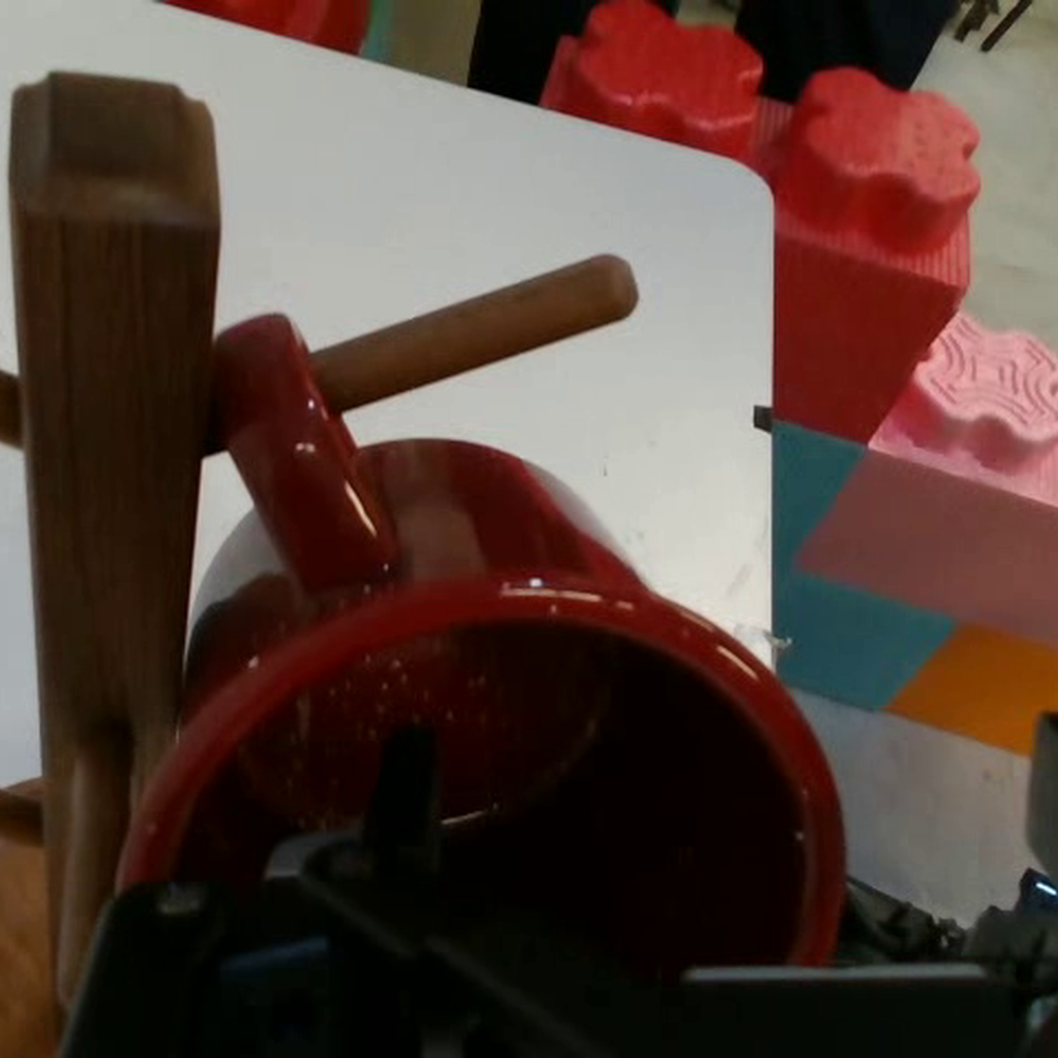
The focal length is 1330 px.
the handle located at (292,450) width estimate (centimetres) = 1.5
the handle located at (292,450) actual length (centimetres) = 4.0
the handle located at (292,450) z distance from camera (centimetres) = 17.3
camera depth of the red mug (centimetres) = 24.6
